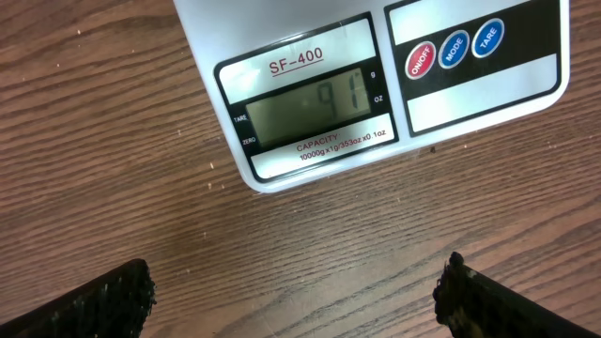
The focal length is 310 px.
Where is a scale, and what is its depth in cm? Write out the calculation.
Pixel: (349, 81)
Endpoints: (209, 96), (560, 96)
Size in pixels = 560 - 209 = 351 px
Real size ≈ 15.4 cm
Distance from the camera = focal length × real size / size in pixels = 310 × 15.4 / 351 = 13.6 cm
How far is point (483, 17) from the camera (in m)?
0.123
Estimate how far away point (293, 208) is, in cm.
16.2
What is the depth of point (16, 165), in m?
0.157
